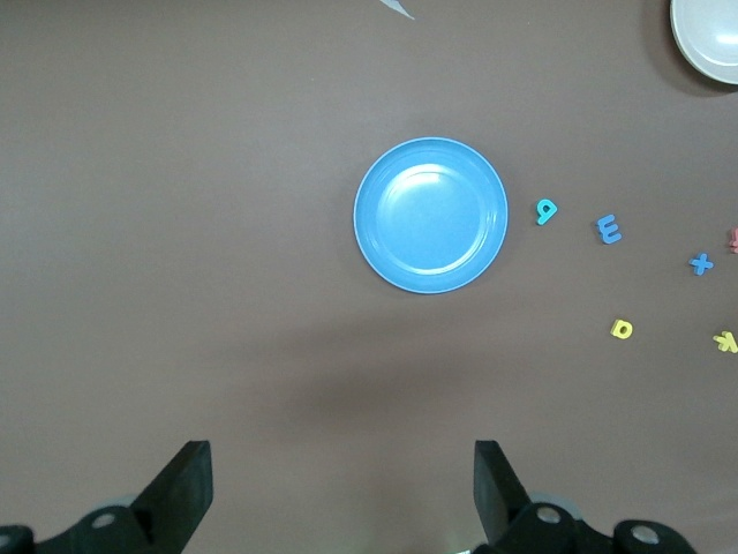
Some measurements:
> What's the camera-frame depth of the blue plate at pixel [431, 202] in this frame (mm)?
582 mm, roughly.
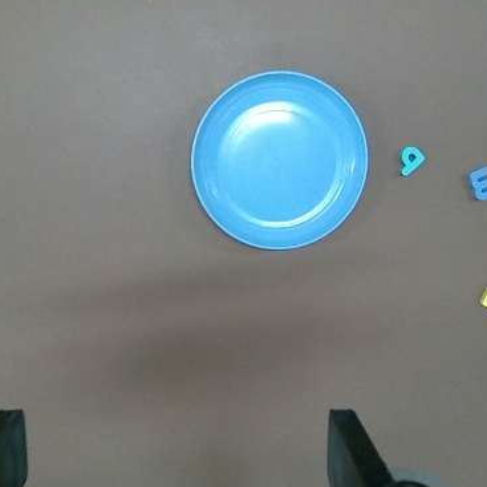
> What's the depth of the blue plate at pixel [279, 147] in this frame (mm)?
585 mm, roughly.
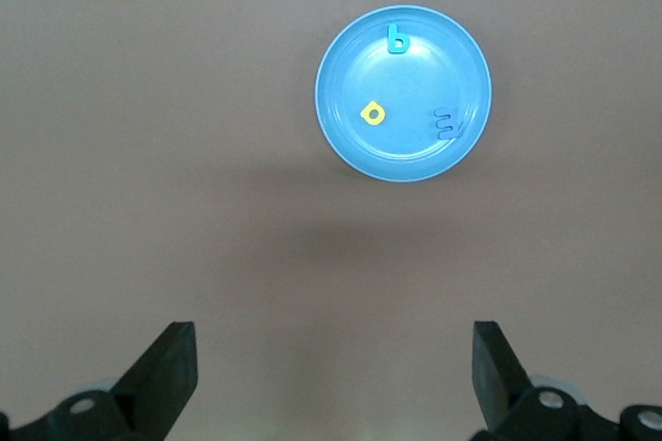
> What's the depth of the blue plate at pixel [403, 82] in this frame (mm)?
540 mm, roughly.
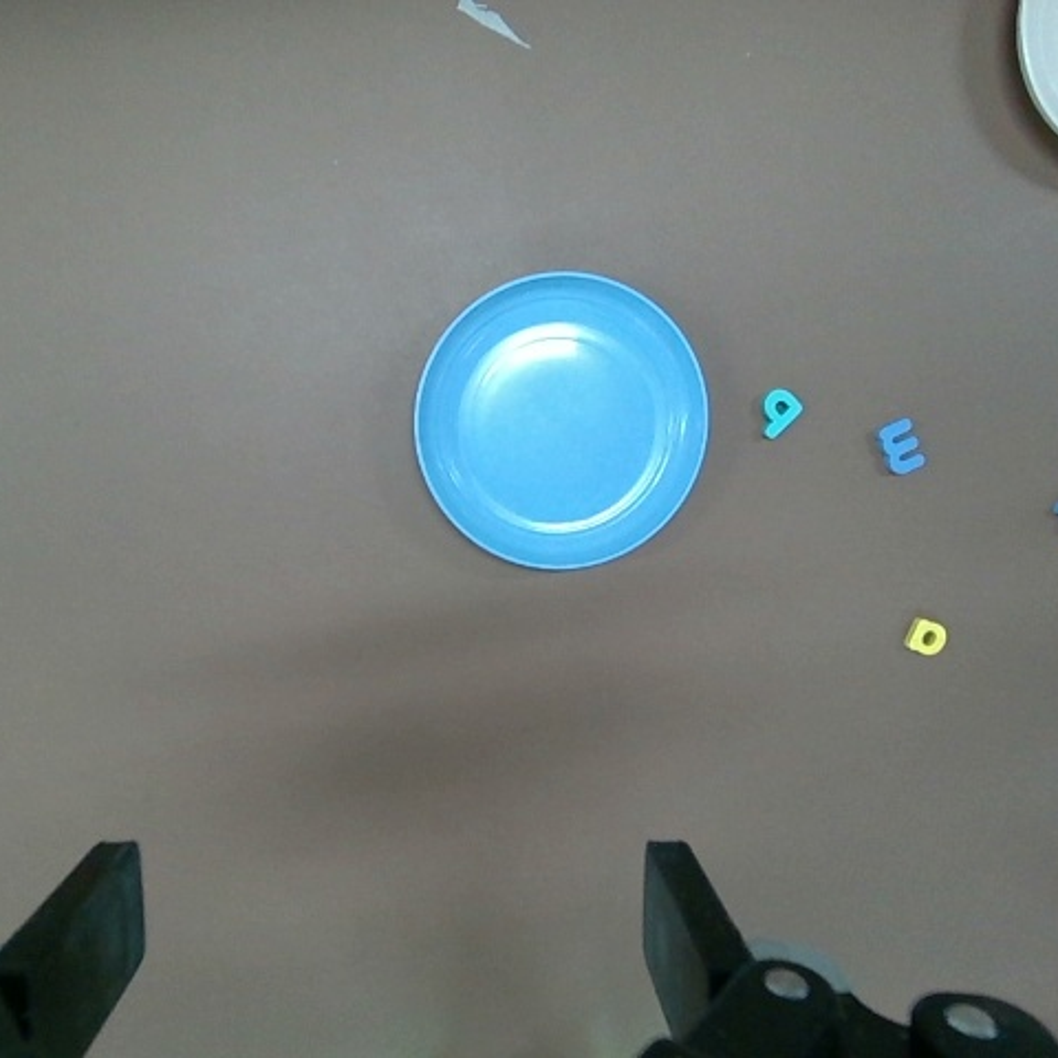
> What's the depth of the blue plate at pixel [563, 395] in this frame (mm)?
584 mm, roughly.
